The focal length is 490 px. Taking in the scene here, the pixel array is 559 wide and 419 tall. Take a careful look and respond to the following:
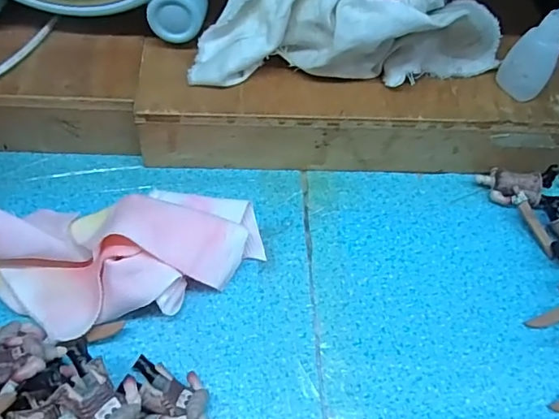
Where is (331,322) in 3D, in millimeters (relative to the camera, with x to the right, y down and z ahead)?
(35, 77, 337)

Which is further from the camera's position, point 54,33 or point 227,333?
point 54,33

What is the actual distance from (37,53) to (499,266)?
378mm

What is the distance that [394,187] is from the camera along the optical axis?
402 mm

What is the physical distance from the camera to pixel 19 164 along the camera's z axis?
382 millimetres

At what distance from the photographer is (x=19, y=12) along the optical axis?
0.381 m

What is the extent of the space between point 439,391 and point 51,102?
0.328 meters

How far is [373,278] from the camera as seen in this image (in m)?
0.358

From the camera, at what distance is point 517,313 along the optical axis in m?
0.354

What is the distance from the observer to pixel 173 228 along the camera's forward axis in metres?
0.315

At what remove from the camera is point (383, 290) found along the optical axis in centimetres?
35.3

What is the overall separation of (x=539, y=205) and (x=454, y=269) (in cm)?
9.0

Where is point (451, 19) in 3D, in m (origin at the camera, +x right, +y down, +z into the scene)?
(0.117, -0.130, 0.339)

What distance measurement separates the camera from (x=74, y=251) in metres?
0.319

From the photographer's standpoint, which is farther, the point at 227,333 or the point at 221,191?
the point at 221,191

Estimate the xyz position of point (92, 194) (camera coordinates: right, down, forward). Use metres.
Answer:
(-0.142, -0.011, 0.372)

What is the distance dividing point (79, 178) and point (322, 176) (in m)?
0.192

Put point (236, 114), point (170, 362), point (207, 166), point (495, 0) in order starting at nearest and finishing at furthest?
point (170, 362), point (236, 114), point (207, 166), point (495, 0)

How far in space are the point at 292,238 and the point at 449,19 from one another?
186 millimetres

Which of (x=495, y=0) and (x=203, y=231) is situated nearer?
(x=203, y=231)

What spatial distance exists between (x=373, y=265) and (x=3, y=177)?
287mm

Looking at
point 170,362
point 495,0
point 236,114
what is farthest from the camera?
point 495,0

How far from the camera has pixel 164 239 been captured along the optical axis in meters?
0.311
